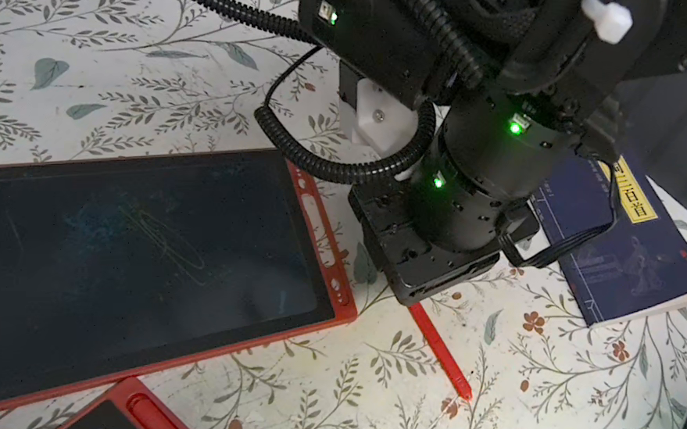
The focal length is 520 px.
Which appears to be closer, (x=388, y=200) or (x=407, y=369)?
(x=388, y=200)

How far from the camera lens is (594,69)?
5.70 inches

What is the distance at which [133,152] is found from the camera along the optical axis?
40.3 cm

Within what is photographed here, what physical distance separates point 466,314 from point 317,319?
0.351ft

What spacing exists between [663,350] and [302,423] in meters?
0.293

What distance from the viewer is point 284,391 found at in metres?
0.326

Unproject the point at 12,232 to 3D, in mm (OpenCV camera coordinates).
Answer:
(-178, 11, 356)

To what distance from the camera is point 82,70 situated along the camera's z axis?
0.436m

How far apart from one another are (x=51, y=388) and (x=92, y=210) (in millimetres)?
104

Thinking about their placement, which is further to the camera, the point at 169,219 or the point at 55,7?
the point at 55,7

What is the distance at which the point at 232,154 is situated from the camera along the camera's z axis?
0.416 m

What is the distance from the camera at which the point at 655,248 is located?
0.420 m

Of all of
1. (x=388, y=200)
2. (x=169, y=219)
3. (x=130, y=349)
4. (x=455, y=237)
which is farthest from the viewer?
(x=169, y=219)

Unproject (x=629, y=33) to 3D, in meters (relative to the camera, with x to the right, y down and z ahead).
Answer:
(0.079, -0.047, 0.133)

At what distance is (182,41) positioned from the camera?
1.553 ft

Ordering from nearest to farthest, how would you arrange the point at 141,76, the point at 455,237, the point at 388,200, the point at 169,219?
the point at 455,237
the point at 388,200
the point at 169,219
the point at 141,76

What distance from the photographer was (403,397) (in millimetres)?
333

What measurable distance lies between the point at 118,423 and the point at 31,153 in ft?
0.586

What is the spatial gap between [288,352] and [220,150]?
15.4 cm

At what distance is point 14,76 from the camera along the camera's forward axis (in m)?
0.421

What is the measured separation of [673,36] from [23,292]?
340 mm

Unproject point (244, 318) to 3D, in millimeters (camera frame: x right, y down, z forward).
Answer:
(-55, 60, 345)

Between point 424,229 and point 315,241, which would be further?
point 315,241
